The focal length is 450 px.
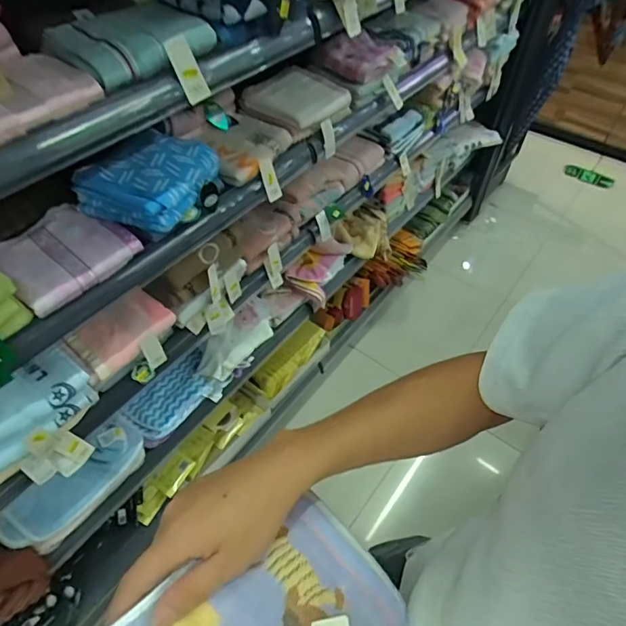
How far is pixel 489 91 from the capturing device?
1849mm

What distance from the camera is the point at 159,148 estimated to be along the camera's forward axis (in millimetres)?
791

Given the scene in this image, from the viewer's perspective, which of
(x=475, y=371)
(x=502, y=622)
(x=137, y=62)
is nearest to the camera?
(x=502, y=622)

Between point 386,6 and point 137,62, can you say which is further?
point 386,6

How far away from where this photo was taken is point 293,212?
1155mm

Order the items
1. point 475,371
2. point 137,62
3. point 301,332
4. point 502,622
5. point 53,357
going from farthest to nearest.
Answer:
point 301,332 > point 53,357 > point 137,62 > point 475,371 > point 502,622

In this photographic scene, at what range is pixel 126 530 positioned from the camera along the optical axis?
1264 millimetres

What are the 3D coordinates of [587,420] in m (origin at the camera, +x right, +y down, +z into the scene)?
(0.169, 0.066, 0.280)

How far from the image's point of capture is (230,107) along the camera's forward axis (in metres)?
1.00

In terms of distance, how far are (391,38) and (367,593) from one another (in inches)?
46.56

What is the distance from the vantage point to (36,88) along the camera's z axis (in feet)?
1.75

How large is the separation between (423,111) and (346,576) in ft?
4.79

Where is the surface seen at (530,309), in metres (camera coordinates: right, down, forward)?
(0.193, -0.003, 0.402)

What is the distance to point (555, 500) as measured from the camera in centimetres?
29.0

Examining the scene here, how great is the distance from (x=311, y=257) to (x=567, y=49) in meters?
1.27

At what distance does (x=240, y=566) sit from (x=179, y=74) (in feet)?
1.98

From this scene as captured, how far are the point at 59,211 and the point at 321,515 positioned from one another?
2.228ft

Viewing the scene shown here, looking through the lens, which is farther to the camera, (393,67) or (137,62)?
(393,67)

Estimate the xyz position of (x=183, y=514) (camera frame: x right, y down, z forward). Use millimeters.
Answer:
(-88, 138, 311)

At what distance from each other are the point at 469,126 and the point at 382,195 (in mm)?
610

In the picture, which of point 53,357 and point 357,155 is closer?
point 53,357

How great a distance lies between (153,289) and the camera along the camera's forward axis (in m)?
0.91

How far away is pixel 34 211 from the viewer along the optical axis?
77.0cm
